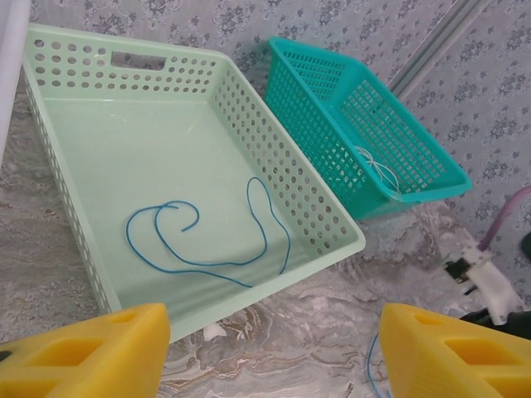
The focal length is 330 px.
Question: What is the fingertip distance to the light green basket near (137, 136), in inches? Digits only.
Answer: 14.4

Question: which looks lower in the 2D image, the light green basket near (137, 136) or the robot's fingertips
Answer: the robot's fingertips

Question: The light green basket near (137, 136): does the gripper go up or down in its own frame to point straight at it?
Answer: down

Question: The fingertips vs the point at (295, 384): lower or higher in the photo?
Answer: higher

